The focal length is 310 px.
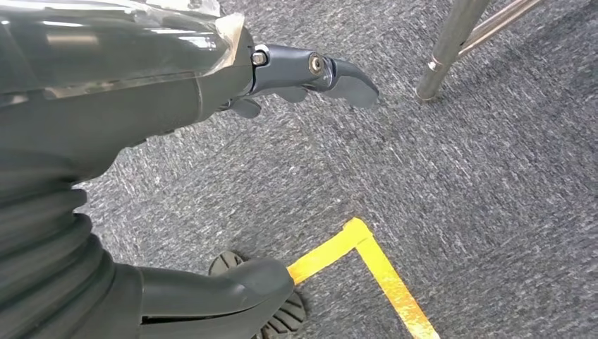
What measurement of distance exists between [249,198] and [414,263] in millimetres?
324

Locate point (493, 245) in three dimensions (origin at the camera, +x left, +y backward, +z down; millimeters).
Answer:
(-331, -514, 125)

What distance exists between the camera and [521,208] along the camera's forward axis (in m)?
0.513

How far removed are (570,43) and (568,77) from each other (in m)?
0.064

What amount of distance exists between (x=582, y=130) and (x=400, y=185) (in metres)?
0.316

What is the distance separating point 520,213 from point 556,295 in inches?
5.45

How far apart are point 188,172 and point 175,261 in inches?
7.05

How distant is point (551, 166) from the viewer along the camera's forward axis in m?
0.513

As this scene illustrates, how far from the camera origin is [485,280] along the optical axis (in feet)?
1.671

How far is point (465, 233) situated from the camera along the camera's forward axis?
52.4 centimetres

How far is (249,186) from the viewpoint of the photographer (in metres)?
0.598

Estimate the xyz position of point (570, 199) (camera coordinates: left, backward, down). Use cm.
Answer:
(-45.2, -50.1, 4.5)

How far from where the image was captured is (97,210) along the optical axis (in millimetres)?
643

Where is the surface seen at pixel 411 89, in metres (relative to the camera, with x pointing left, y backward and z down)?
(-0.209, -0.568, -0.156)

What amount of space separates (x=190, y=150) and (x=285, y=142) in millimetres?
204

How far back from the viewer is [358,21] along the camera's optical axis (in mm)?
598

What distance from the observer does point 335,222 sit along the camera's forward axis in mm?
561

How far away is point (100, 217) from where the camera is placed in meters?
0.640
